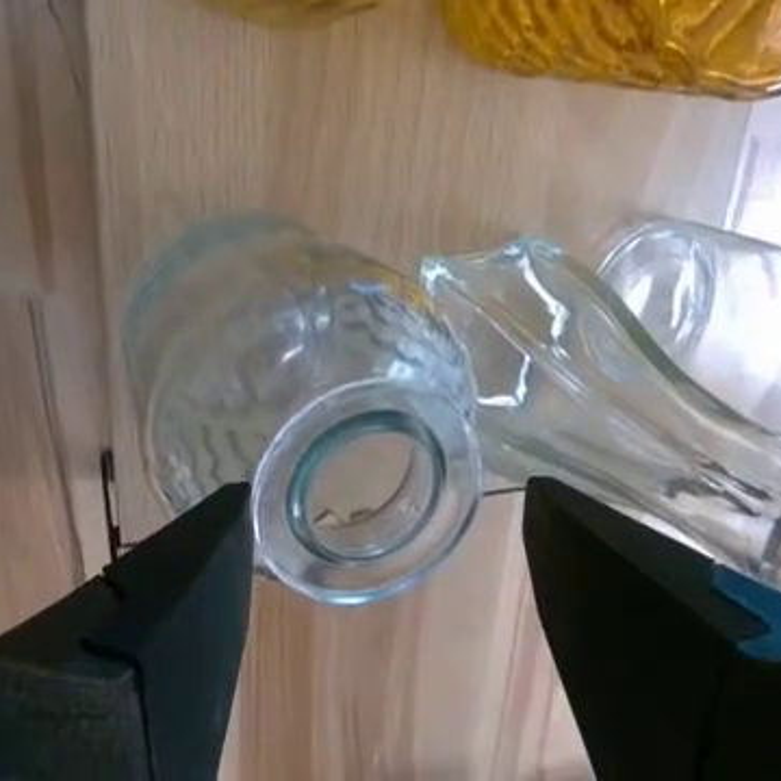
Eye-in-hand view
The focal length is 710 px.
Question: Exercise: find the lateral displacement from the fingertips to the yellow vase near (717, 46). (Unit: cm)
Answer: 5.3 centimeters to the right.

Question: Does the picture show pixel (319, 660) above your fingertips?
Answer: No.

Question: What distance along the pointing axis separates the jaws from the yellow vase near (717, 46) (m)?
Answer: 0.031 meters.

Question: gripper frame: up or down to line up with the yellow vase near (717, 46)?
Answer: Up.

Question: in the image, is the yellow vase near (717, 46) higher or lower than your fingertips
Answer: Higher.

